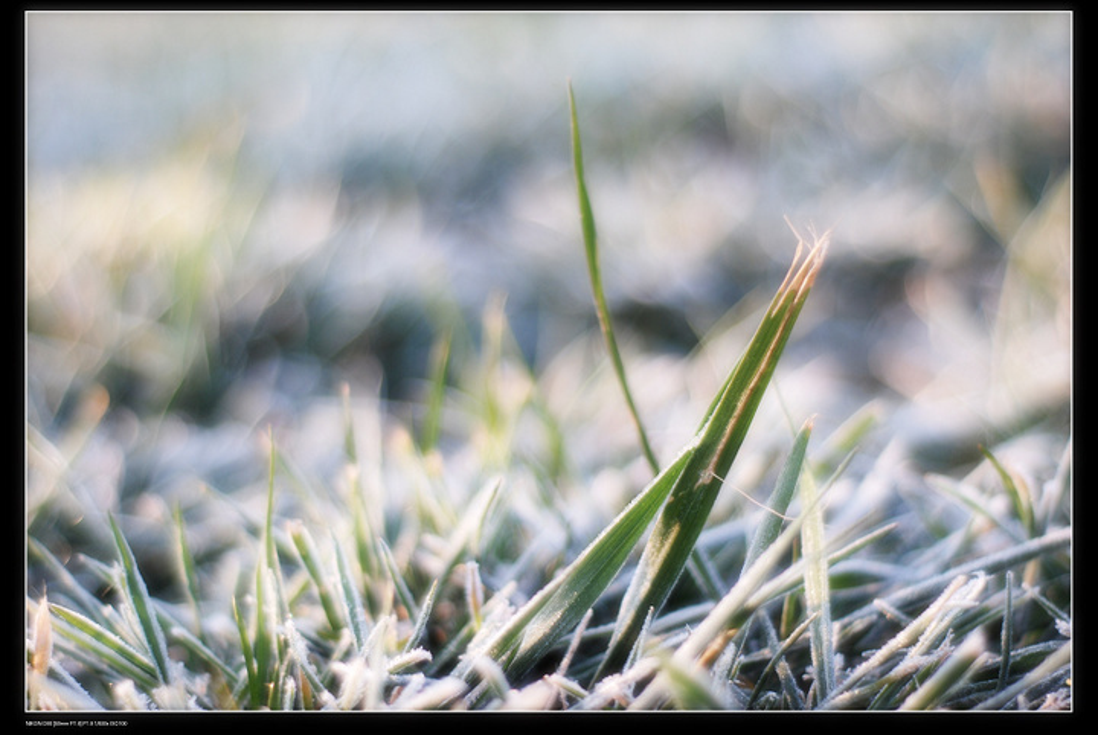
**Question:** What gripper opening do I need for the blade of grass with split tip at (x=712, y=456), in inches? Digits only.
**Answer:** 0.2

